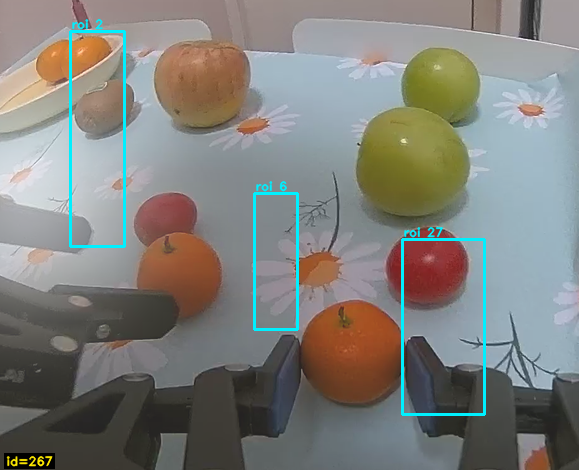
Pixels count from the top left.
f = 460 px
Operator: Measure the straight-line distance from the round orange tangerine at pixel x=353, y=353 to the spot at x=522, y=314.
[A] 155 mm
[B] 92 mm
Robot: B
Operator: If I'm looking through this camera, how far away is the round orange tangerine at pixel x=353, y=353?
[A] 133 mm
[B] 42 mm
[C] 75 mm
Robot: A
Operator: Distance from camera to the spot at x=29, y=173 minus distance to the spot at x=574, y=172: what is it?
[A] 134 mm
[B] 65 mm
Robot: A
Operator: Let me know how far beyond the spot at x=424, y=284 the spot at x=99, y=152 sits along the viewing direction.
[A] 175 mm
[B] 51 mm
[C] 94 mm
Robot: A
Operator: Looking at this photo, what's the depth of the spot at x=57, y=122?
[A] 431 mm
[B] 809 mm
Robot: A
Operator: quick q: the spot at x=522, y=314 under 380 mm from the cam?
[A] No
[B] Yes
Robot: B
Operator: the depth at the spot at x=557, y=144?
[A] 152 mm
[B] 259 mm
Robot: B
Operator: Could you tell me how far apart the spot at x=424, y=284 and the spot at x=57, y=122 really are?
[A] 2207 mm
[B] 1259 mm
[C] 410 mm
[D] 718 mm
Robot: C
